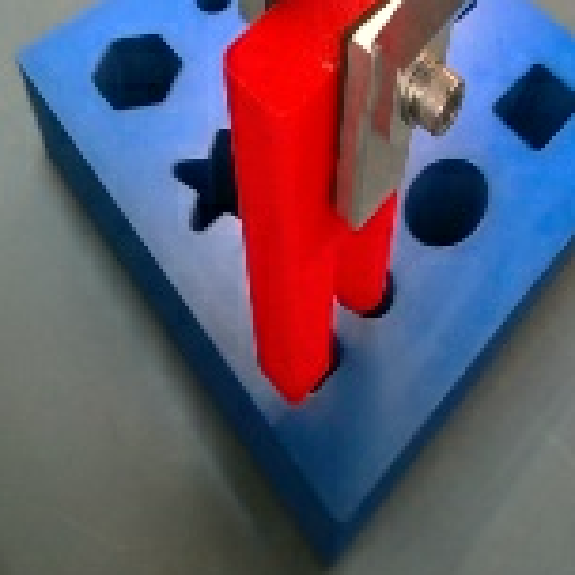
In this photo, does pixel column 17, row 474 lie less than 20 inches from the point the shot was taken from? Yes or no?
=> yes
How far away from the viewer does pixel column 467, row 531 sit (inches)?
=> 9.8 inches
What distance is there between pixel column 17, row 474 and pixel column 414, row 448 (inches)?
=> 6.5 inches
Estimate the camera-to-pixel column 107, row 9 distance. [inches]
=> 12.0 inches
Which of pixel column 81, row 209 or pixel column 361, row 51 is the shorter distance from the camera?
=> pixel column 361, row 51
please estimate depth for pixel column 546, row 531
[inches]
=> 9.9 inches
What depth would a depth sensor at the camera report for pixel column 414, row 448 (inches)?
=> 9.2 inches
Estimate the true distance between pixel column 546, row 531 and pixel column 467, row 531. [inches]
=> 1.3 inches
